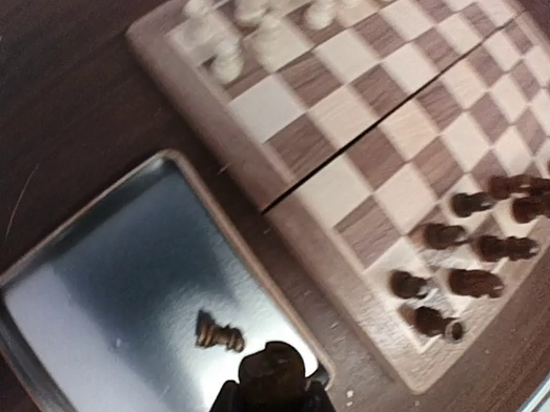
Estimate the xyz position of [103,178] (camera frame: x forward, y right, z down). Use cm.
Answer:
(20.1, -10.6, -1.8)

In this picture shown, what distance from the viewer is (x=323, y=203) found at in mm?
186

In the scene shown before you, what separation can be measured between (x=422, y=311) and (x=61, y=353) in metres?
0.22

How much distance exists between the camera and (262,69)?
0.19 m

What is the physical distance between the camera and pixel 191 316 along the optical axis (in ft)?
0.64

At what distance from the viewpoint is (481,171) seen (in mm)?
200

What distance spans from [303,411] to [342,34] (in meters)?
0.20

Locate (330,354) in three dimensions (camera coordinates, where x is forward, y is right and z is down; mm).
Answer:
(201, 34, 90)

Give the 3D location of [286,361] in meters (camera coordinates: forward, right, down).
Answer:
(0.076, 0.003, 0.035)

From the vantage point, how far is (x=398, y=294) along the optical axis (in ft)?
0.58

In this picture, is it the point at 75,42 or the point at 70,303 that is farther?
the point at 75,42

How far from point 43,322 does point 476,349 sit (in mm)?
294

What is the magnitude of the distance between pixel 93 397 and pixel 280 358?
0.18 metres

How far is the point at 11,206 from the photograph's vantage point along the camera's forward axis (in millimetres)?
192

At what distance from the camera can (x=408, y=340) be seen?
0.597 feet

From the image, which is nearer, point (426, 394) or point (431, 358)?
point (431, 358)

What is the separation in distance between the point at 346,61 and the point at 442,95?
0.07m

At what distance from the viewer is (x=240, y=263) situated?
0.20 metres

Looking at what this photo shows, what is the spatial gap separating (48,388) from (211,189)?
170mm

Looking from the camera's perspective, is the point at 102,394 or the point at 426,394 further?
the point at 426,394

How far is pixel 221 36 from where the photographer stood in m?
0.19
